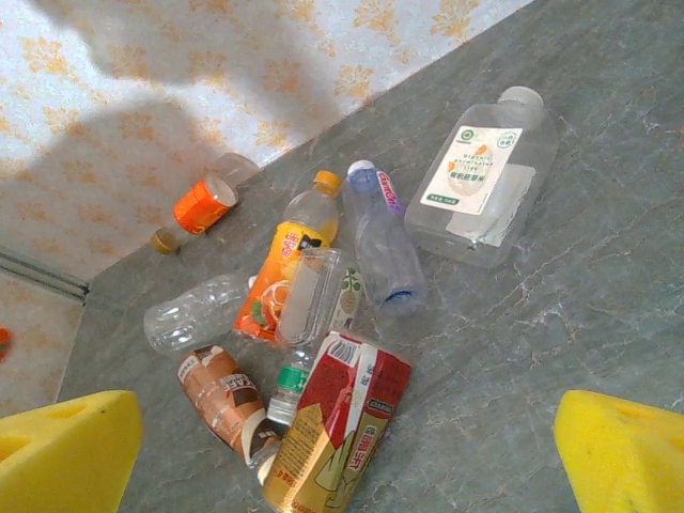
Reading the image from its top edge downward, does the red-and-gold bottle @ <342, 428> come after the orange juice bottle @ <280, 283>?
Yes.

In pixel coordinates with the origin at the top-left and y increasing downward, which has the smaller y value: the flat white-labelled bottle @ <481, 187> or the orange juice bottle @ <280, 283>?
The flat white-labelled bottle.

Would light from a torch held at the orange juice bottle @ <280, 283> have to travel right or left across the picture to reach the flat white-labelled bottle @ <481, 187>?
Right.

If a vertical line swept across the image from right to left, which would it hit last: the red-and-gold bottle @ <342, 428> or the flat white-labelled bottle @ <481, 187>?
The red-and-gold bottle.

